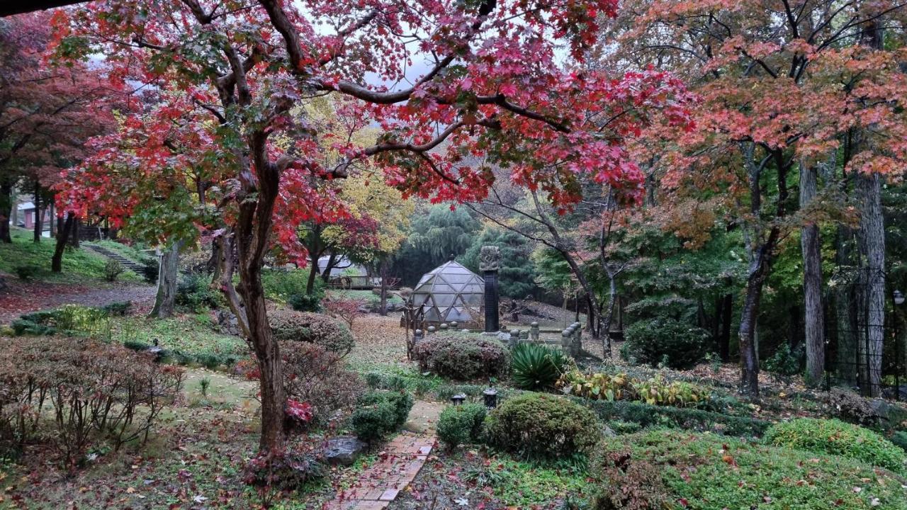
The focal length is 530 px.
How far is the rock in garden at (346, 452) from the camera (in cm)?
501.2
